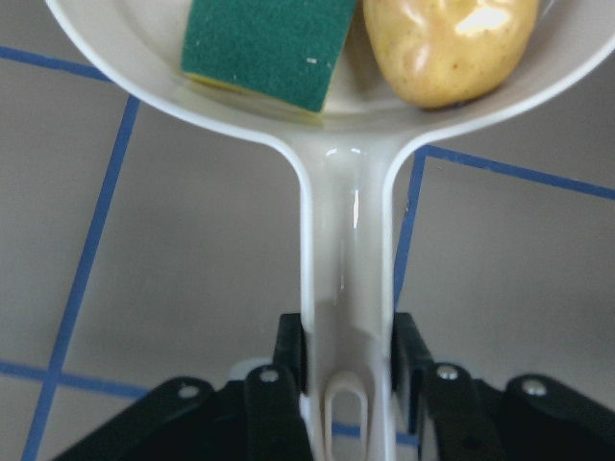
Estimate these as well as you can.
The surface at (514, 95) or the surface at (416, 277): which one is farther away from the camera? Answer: the surface at (416, 277)
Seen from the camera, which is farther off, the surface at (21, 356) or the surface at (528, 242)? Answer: the surface at (528, 242)
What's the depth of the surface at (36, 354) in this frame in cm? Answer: 32.3 cm
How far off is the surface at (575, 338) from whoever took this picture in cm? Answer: 36.4 cm
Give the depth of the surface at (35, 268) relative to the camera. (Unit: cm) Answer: 33.1 cm
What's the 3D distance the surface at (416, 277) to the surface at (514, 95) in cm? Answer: 21.4 cm
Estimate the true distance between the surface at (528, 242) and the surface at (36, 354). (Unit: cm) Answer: 38.8 cm
